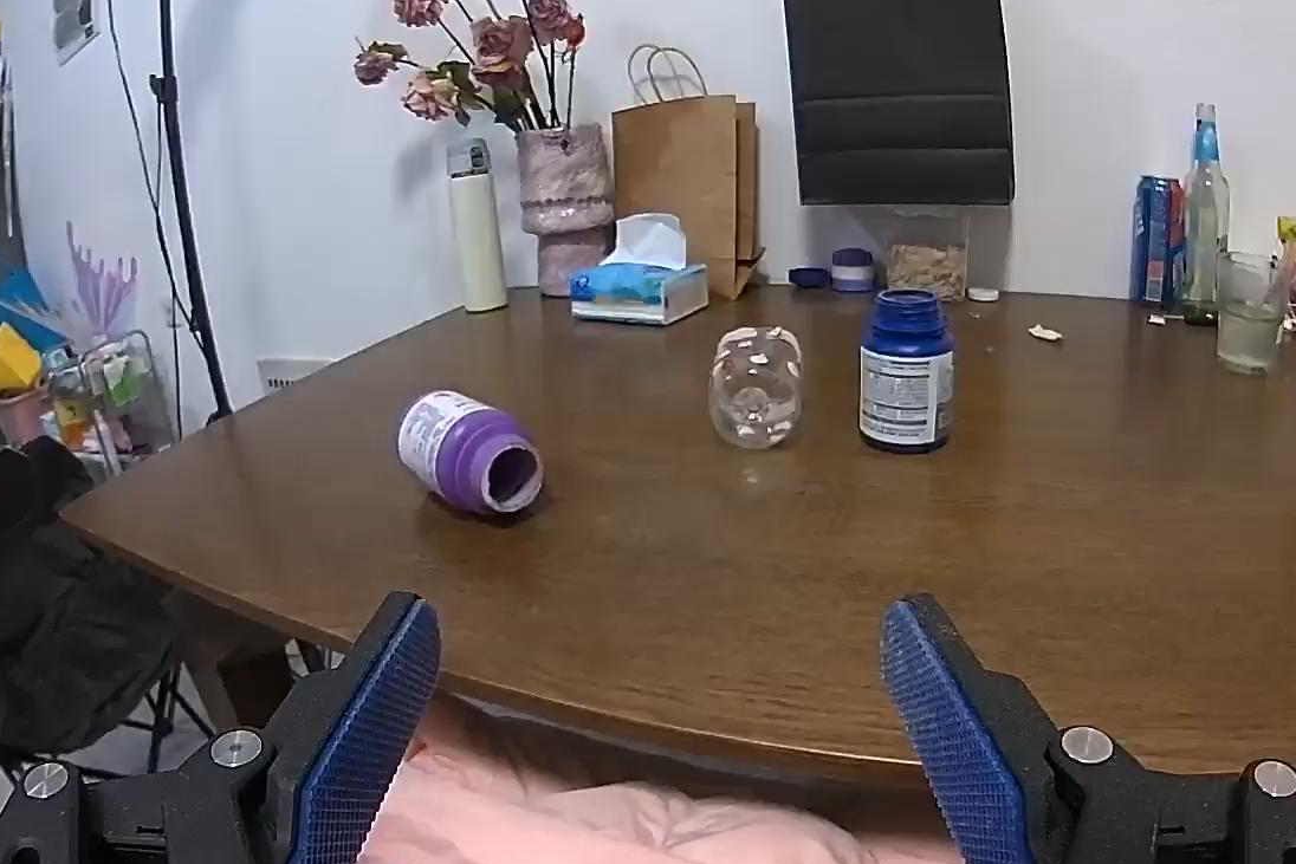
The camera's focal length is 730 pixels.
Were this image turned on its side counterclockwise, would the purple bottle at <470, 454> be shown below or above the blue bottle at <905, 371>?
below
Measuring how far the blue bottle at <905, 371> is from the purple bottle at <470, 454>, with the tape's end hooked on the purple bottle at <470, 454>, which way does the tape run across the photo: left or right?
right
